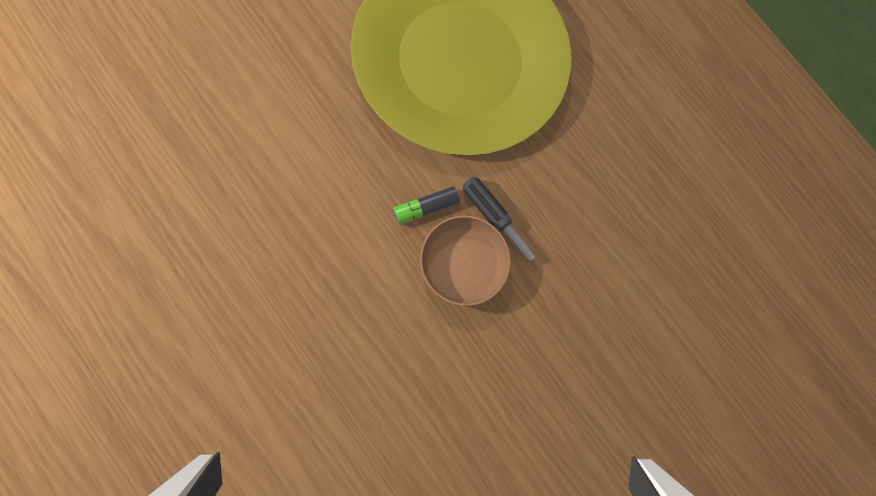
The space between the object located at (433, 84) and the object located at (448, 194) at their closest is 32 mm.
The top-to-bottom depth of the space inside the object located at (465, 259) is 22 mm.
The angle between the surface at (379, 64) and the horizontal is 20°.
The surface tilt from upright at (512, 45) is 90°.
